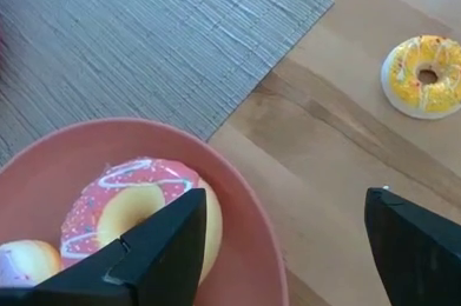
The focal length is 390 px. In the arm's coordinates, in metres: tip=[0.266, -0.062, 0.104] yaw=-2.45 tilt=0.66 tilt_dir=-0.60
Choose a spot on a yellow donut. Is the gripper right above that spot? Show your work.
Yellow donut: at (428, 100)
Spot straight below the gripper: (321, 232)
Offset right in the picture: about 0.062 m
Offset up in the picture: about 0.068 m
Picture right, in the arm's axes = (cos(yaw), sin(yaw)) = (cos(-2.45), sin(-2.45)) = (-0.770, -0.638)
Picture up, in the arm's axes = (-sin(yaw), cos(yaw)) = (0.638, -0.770)
Move = offset right * picture right + offset up * picture up = 0.062 * (-0.770, -0.638) + 0.068 * (0.638, -0.770) = (-0.004, -0.092) m
Goal = tip + move = (0.266, -0.062) + (-0.004, -0.092) = (0.262, -0.154) m
Distance to move = sqrt((-0.004)^2 + (-0.092)^2) = 0.092 m
Lined up (within 0.02 m)? 0.092 >= 0.02, so no
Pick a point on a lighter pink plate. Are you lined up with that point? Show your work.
Lighter pink plate: at (19, 208)
Spot straight below the gripper: (321, 232)
Offset right in the picture: about -0.179 m
Offset up in the picture: about 0.014 m
Picture right, in the arm's axes = (cos(yaw), sin(yaw)) = (cos(-2.45), sin(-2.45)) = (-0.770, -0.638)
Picture up, in the arm's axes = (-sin(yaw), cos(yaw)) = (0.638, -0.770)
Move = offset right * picture right + offset up * picture up = -0.179 * (-0.770, -0.638) + 0.014 * (0.638, -0.770) = (0.147, 0.103) m
Goal = tip + move = (0.266, -0.062) + (0.147, 0.103) = (0.413, 0.041) m
Distance to move = sqrt(0.147^2 + 0.103^2) = 0.179 m
Lined up (within 0.02 m)? 0.179 >= 0.02, so no
